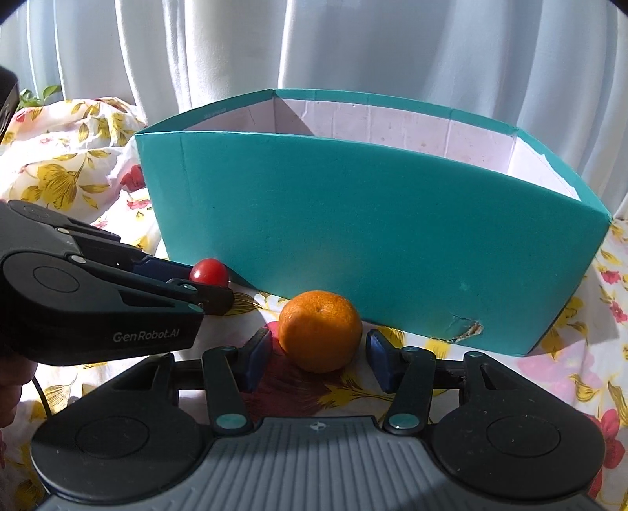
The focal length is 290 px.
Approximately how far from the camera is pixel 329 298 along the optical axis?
136 mm

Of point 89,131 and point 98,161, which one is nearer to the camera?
point 98,161

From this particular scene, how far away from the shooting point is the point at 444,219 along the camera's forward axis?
0.118m

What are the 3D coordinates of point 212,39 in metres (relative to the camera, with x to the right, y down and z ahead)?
(-0.147, -0.316, 0.301)

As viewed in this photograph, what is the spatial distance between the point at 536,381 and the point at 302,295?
0.514 feet

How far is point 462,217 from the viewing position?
0.376 feet

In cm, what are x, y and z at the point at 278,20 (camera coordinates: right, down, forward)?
(-5.2, -32.9, 29.0)

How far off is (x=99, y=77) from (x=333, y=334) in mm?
649

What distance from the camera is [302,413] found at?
13.2cm

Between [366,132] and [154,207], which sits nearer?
[154,207]

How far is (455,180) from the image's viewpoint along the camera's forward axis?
10.6 cm

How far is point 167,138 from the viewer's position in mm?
145

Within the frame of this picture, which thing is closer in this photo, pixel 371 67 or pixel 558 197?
pixel 558 197

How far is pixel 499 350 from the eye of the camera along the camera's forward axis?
0.153m

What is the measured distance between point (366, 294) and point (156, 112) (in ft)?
1.604

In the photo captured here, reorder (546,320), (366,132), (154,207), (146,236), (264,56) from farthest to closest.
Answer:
(264,56), (366,132), (146,236), (154,207), (546,320)

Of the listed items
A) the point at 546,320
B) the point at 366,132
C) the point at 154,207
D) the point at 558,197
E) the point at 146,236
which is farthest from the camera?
the point at 366,132

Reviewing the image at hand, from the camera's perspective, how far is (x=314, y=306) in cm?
12.8

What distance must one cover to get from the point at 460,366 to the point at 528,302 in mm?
76

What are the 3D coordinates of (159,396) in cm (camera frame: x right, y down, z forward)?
(-4.0, 3.3, 6.1)

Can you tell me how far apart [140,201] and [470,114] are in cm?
39.0

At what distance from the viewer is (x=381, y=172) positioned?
116 millimetres

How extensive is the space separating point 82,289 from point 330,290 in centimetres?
12.9
